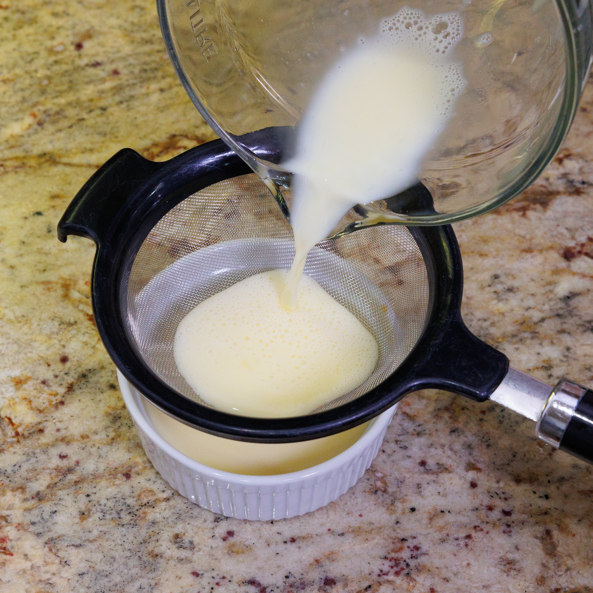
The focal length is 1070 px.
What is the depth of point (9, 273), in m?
0.401
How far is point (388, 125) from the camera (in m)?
0.322
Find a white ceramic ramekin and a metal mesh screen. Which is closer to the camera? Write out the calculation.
White ceramic ramekin: pixel (255, 488), depth ≈ 32.5 cm
Metal mesh screen: pixel (260, 245), depth ≈ 40.2 cm
Comparison: 32.5 < 40.2
Answer: white ceramic ramekin
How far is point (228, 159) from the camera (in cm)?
36.9
